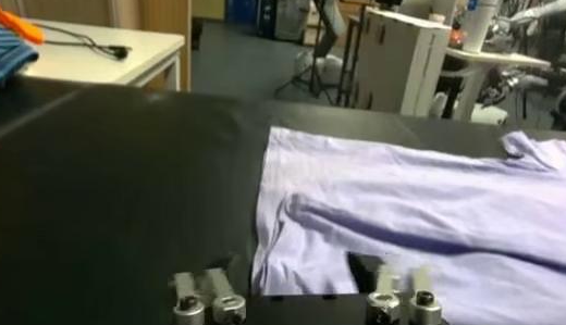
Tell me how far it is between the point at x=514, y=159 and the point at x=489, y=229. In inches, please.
Approximately 9.0 in
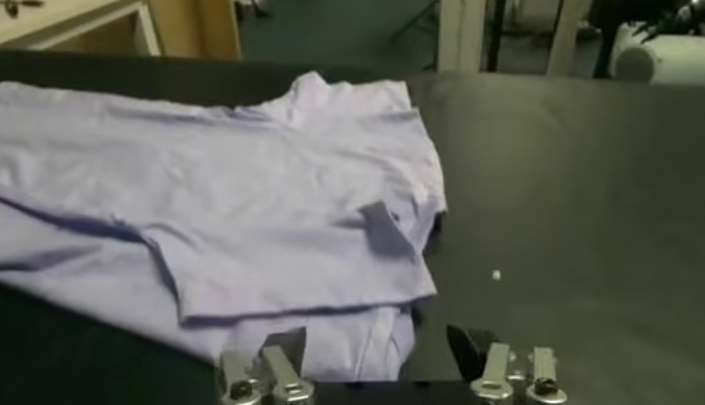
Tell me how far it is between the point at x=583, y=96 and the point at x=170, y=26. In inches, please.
Approximately 82.1 in
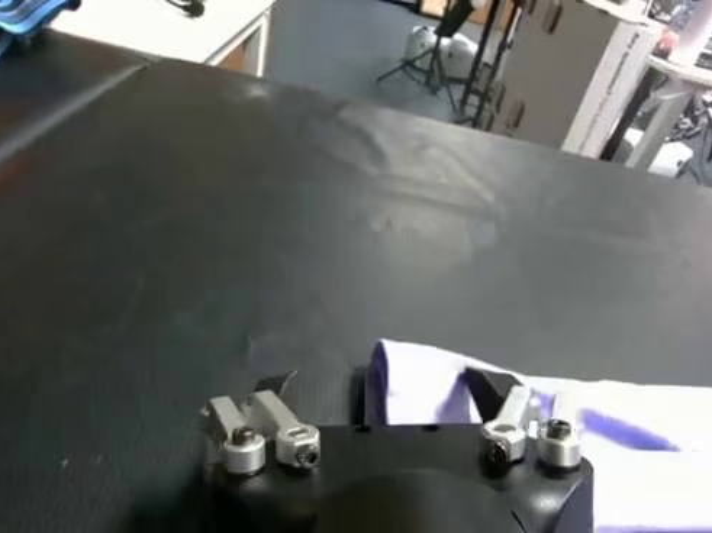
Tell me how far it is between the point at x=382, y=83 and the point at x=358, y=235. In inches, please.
Approximately 124.6 in
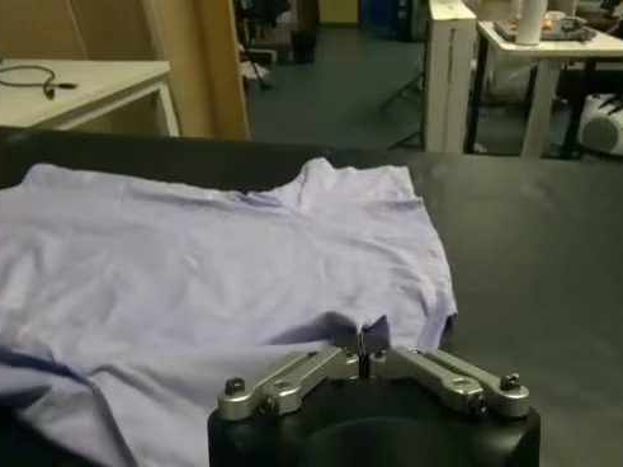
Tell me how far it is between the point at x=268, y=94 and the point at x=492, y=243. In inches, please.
Approximately 149.7 in
